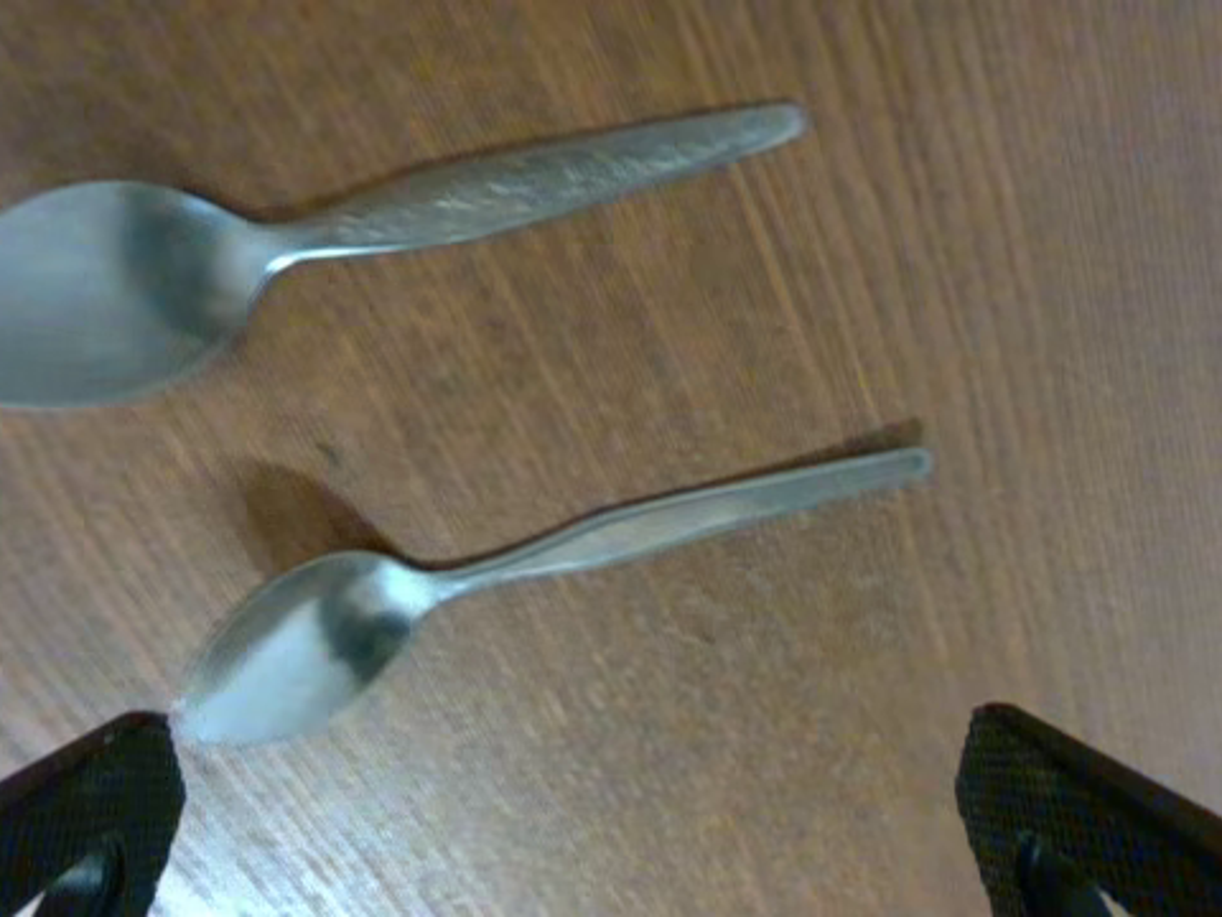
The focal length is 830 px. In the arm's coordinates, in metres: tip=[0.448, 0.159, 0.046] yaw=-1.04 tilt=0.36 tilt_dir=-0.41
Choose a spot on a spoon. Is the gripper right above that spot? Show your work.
Spoon: at (322, 625)
Spot straight below the gripper: (480, 576)
Gap right in the image ≈ -0.028 m
Gap up in the image ≈ -0.006 m
Image right, in the arm's axes = (cos(yaw), sin(yaw)) = (cos(-1.04), sin(-1.04)) = (0.506, -0.862)
Image up, in the arm's axes = (-sin(yaw), cos(yaw)) = (0.862, 0.506)
Move = gap right · image right + gap up · image up = -0.028 · (0.506, -0.862) + (-0.006) · (0.862, 0.506) = (-0.019, 0.021) m
New position = tip + move = (0.448, 0.159) + (-0.019, 0.021) = (0.429, 0.180) m
Distance to move = √((-0.019)² + 0.021²) = 0.028 m
Lined up (within 0.02 m)? 0.028 ≥ 0.02, so no
